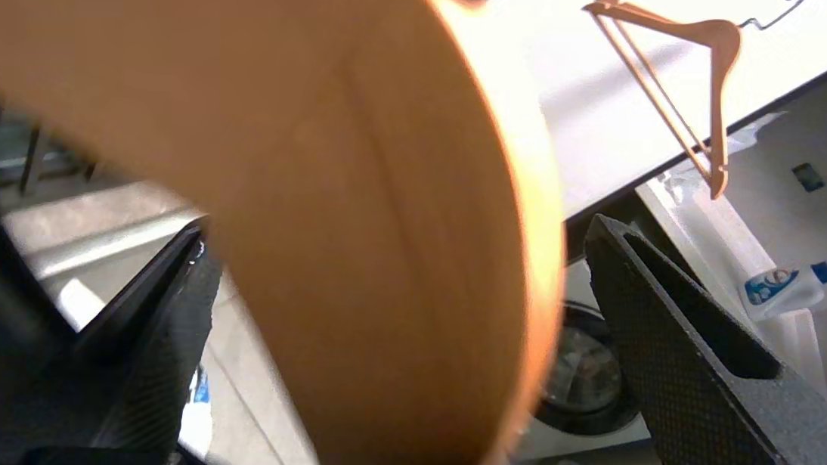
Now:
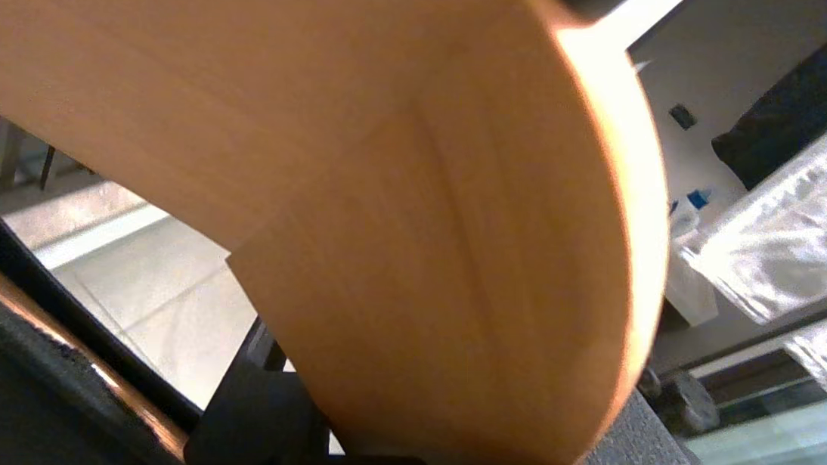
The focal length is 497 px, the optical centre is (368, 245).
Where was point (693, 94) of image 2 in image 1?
[823, 153]
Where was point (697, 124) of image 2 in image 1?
[825, 185]
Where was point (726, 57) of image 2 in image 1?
out of view
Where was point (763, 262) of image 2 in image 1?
out of view
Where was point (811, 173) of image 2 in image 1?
out of view
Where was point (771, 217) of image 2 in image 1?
out of view
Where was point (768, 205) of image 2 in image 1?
out of view
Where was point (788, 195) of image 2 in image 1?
out of view
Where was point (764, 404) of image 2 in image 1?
out of view
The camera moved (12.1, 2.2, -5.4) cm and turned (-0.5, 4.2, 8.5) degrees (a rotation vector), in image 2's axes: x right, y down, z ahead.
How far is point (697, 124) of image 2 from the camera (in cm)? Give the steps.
In image 1: (825, 185)
Lens distortion: small
Without the rotation = (825, 185) rotated by (0.5, -4.2, -8.5) degrees = (750, 124)
Shift in x = 750 − 697 = 53 px
Pixels from centre = 750 − 368 = 382 px
Depth = (focal length × move right − pixels from centre × move ahead) / shift = (497 × 12.1 − 382 × (-5.4)) / 53 = (6013.7 − (-2062.8)) / 53 = 8076.5 / 53 = 152.4 cm
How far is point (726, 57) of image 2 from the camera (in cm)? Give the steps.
In image 1: out of view, so can't triangulate
Depth ≈ 146.0 cm
